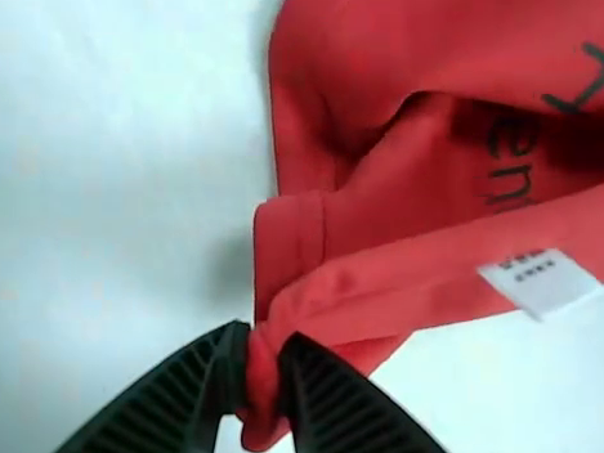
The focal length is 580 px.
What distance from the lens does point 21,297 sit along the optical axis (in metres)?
0.184

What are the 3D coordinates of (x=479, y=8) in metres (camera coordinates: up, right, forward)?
(0.053, 0.043, 0.147)

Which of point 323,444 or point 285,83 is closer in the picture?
point 323,444

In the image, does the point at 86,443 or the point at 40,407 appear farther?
the point at 40,407

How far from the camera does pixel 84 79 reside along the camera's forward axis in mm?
165

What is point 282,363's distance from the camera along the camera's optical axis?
12.3 cm

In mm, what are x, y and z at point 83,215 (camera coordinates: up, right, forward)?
(3, -67, 176)

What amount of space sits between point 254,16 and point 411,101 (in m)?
0.048

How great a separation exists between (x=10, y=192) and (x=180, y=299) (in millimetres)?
60

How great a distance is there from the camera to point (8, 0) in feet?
0.525

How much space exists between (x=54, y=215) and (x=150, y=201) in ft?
0.099

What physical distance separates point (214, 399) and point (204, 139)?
83 millimetres

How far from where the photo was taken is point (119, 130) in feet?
0.554

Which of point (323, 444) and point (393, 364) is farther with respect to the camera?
point (393, 364)

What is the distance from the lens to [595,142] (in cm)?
16.3

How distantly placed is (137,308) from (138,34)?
83 mm

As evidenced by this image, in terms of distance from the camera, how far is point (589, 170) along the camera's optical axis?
0.167m

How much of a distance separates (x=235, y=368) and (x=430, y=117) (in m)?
0.086

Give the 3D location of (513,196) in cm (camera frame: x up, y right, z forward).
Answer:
(0.8, 5.9, 16.8)

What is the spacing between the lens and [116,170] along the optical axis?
0.172m

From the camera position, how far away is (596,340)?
0.625 ft
